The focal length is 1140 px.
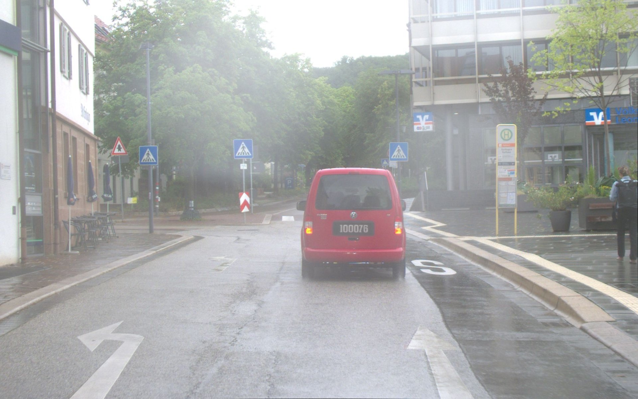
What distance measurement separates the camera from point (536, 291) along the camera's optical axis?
1665cm

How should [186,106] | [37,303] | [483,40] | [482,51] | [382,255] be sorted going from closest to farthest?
[37,303]
[382,255]
[186,106]
[483,40]
[482,51]

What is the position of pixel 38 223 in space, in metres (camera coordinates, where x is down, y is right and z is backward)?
(0.62, -6.26, -25.60)

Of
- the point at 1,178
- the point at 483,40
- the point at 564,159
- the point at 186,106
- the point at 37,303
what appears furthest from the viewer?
the point at 483,40

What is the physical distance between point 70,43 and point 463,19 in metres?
39.0

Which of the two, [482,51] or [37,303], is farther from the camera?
[482,51]

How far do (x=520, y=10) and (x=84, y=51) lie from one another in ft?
119

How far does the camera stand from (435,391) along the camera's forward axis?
28.3ft

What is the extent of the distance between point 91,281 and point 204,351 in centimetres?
798

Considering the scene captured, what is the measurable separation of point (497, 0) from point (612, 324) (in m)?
56.0

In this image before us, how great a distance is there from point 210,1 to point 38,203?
3791 centimetres

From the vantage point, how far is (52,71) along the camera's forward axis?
25470mm

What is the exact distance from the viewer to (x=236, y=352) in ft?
34.1

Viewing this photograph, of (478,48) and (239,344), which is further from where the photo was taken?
(478,48)

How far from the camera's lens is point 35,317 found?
1357 cm

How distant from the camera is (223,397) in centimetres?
824

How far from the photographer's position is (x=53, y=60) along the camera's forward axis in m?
25.5

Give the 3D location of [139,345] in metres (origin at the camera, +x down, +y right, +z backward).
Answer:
(1.43, -1.70, -10.91)

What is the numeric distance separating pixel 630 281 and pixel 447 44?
47256mm

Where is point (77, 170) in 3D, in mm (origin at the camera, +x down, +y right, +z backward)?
(-620, -6003, -28524)

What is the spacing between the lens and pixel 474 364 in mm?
9797

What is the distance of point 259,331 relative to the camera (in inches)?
468

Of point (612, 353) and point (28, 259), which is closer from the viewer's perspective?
point (612, 353)
